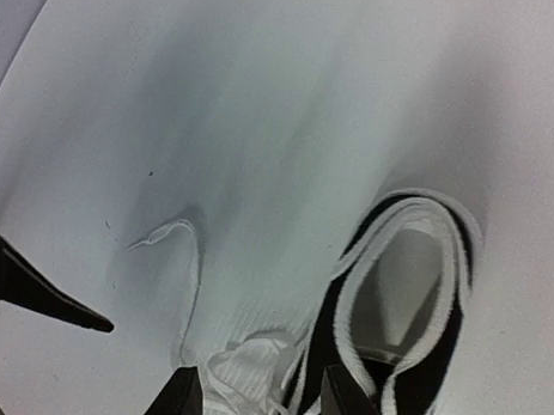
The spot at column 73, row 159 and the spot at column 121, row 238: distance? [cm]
10.9
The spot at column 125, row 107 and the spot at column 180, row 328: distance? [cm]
20.4
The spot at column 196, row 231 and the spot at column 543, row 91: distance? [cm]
26.3
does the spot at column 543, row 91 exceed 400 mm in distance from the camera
No.
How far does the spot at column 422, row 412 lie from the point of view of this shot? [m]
0.169
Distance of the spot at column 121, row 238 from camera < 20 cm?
No.
